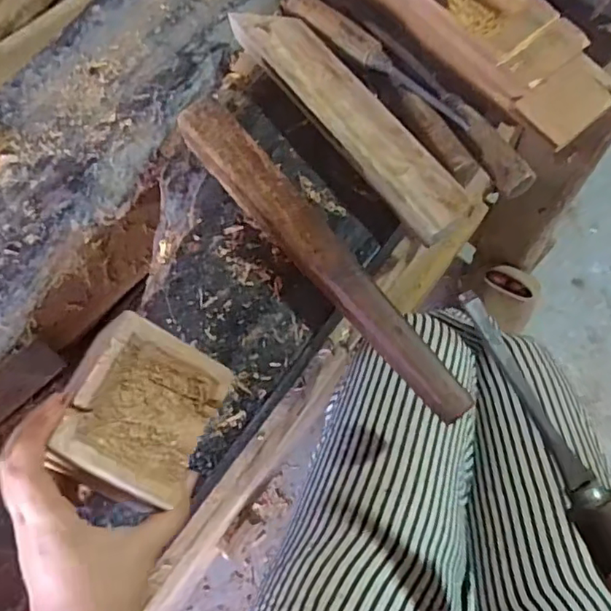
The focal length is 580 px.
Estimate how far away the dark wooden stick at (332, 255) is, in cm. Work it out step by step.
Edges: (186, 107), (465, 413)
Physical size ≈ 32.8 cm
Size in the image = √((465 - 186)² + (413 - 107)²) = 414 px
Distance = focal length × physical size / size in the image = 580 × 32.8 / 414 = 46.0 cm
